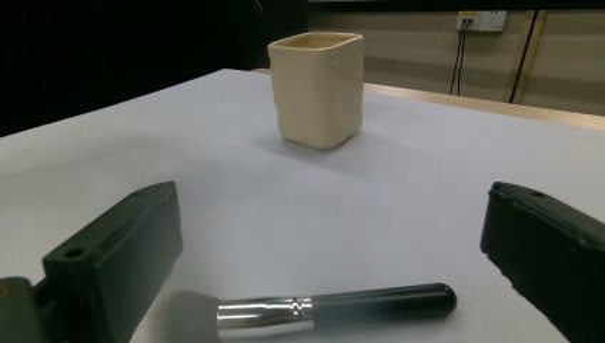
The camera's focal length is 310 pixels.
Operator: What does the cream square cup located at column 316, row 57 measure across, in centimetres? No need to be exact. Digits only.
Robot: 10
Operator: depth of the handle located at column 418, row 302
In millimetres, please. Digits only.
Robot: 165
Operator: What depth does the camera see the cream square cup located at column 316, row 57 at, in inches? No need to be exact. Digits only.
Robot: 11
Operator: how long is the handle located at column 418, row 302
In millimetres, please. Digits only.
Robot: 77
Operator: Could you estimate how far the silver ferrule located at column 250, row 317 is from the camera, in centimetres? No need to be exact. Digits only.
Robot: 17
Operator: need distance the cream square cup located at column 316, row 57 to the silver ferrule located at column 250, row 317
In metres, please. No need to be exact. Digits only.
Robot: 0.22
